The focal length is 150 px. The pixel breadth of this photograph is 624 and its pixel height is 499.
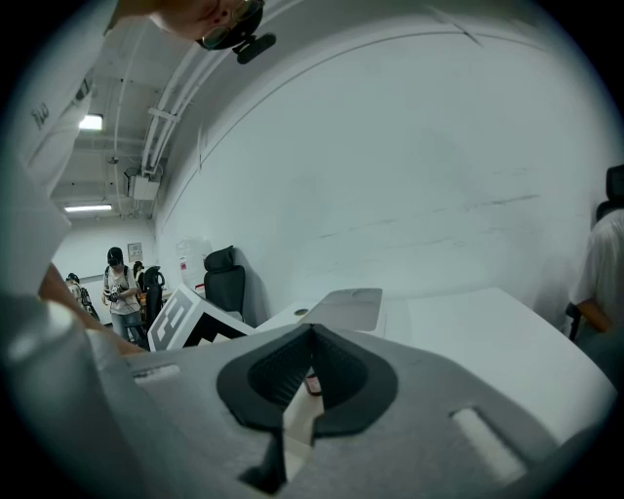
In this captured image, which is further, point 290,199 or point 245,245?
point 245,245

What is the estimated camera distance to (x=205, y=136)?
121.6 centimetres

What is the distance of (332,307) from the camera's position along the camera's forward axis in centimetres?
41.4

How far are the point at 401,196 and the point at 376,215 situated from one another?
122mm

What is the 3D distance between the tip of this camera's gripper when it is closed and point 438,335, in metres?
0.383

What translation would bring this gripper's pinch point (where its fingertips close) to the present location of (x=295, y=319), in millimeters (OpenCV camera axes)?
(-68, 223, 450)

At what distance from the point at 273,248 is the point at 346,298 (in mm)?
516

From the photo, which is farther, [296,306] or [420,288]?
[296,306]

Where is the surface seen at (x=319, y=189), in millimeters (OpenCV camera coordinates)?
(22, -282, 650)

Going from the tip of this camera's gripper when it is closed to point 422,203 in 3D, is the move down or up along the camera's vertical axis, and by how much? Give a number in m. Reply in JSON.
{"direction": "up", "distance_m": 0.230}

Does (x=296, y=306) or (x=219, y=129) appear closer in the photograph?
(x=296, y=306)

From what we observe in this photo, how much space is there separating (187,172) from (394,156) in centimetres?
226.2

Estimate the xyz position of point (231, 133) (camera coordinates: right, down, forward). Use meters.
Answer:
(-0.689, -0.977, 0.935)

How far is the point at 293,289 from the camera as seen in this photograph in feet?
2.548

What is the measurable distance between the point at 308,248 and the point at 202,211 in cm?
124.9

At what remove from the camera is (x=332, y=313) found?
37.9cm

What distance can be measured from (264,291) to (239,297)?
16.2cm

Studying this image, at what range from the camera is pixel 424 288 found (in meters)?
0.487

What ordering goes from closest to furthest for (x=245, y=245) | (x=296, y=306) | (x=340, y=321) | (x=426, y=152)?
1. (x=340, y=321)
2. (x=426, y=152)
3. (x=296, y=306)
4. (x=245, y=245)

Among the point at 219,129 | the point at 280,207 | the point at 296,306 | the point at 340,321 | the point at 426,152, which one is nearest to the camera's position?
the point at 340,321

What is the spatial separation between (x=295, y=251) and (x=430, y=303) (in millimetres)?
622

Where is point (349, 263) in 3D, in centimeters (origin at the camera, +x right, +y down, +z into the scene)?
(15.1, 5.7, 62.3)

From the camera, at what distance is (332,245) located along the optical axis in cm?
65.0

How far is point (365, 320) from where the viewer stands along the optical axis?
0.308 meters

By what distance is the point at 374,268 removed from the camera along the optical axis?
1.886 feet

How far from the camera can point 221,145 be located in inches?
39.63

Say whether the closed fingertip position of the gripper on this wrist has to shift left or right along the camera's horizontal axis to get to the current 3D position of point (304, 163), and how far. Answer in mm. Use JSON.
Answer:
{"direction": "left", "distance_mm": 42}
